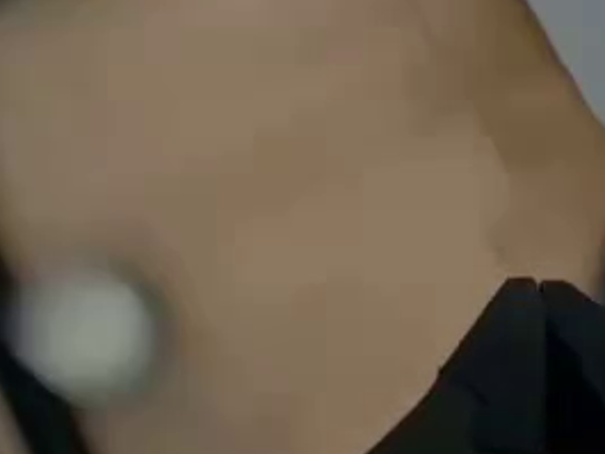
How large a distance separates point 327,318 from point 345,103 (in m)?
0.118

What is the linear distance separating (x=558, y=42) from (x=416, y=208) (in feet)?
0.384

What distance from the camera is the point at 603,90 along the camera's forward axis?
0.330 m

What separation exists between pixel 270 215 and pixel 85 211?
95 millimetres

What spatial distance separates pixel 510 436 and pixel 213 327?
35.4 cm

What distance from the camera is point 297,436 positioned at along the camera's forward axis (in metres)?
0.397

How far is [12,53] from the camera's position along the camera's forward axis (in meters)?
0.437

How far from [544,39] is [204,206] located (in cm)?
21.2

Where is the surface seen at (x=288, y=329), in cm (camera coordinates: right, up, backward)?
(-0.5, -5.4, -40.4)

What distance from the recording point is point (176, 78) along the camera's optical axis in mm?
426

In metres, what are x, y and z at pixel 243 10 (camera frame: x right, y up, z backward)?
(-0.032, 0.122, -0.427)

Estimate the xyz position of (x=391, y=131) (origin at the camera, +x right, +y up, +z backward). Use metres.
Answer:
(0.050, 0.053, -0.410)

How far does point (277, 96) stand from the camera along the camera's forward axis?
0.419 metres

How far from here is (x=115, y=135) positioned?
1.399 feet

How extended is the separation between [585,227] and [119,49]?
27.4 centimetres

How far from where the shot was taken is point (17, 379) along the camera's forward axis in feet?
1.341

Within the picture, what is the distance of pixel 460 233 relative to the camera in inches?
15.70

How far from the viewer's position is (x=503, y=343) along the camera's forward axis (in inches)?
3.19
